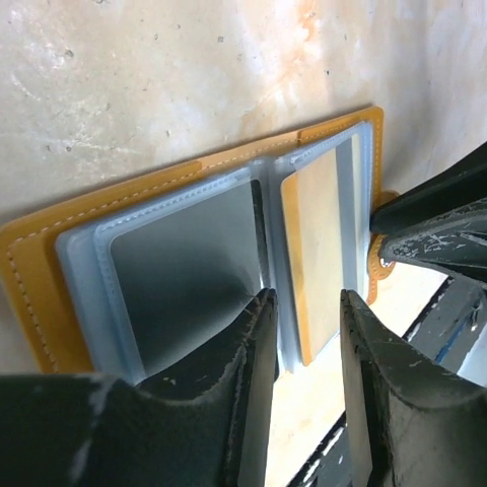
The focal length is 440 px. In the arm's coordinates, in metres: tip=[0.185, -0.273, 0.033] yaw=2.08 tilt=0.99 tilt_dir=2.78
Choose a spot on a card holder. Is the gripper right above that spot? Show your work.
Card holder: pixel (149, 254)
Spot straight below the gripper: (264, 284)
Error right in the picture ≈ -0.046 m
Error up in the picture ≈ 0.024 m
Picture right, in the arm's axes = (cos(yaw), sin(yaw)) = (cos(2.08), sin(2.08)) = (-0.487, 0.873)
Picture up, in the arm's axes = (-sin(yaw), cos(yaw)) = (-0.873, -0.487)
Move = error right · picture right + error up · picture up = -0.046 · (-0.487, 0.873) + 0.024 · (-0.873, -0.487) = (0.001, -0.052) m
Target = tip + move = (0.185, -0.273) + (0.001, -0.052) = (0.186, -0.325) m
Distance to move = √(0.001² + (-0.052)²) = 0.052 m
Lined up (within 0.02 m)? 0.052 ≥ 0.02, so no
